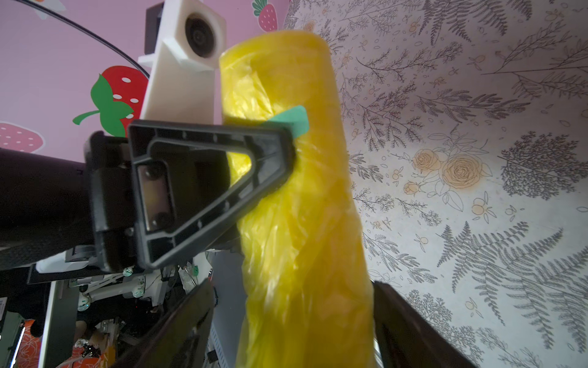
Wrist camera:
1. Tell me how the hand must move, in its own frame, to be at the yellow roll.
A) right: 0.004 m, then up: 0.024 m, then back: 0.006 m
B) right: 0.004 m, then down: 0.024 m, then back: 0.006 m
A) right: 0.004 m, then up: 0.024 m, then back: 0.006 m
